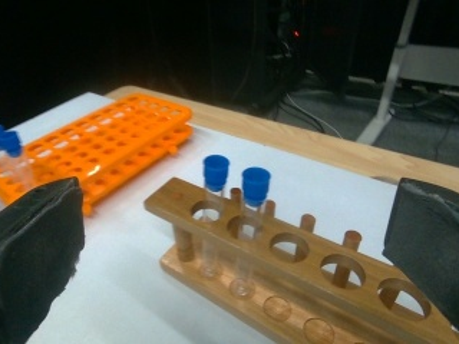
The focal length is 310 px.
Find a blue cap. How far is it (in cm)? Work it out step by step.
Location: (215, 162)
Edge pixels: (216, 155), (216, 191)
Size in the image = 191 − 155 = 36 px
Actual size ≈ 2.2 cm
Depth = focal length × actual size / size in the image = 310 × 2.2 / 36 = 18.9 cm
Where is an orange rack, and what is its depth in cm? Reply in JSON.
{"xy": [108, 145], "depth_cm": 36.6}
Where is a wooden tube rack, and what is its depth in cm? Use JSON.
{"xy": [291, 316], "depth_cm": 22.0}
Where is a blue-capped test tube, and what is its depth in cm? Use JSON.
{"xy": [256, 175], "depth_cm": 17.6}
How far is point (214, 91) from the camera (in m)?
1.652
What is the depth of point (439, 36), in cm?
153.3
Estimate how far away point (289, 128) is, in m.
0.490
